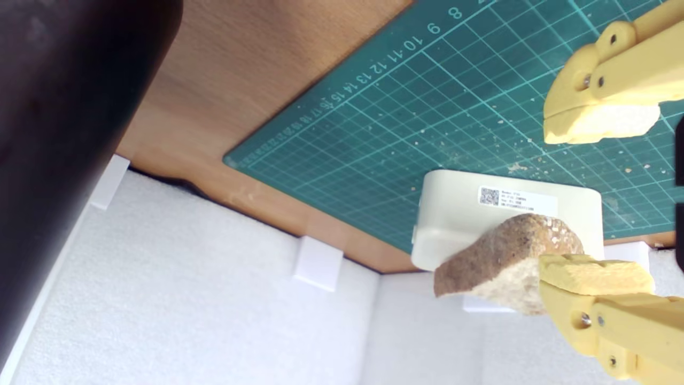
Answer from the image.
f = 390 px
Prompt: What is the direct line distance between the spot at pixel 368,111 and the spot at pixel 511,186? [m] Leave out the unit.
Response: 0.130

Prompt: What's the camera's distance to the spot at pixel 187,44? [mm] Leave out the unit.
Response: 274

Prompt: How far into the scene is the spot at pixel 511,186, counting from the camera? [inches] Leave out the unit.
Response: 12.5

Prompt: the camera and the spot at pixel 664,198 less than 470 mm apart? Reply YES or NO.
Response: YES

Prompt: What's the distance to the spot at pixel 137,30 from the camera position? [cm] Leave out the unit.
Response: 16.1

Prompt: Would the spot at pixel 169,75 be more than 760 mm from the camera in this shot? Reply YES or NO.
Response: NO

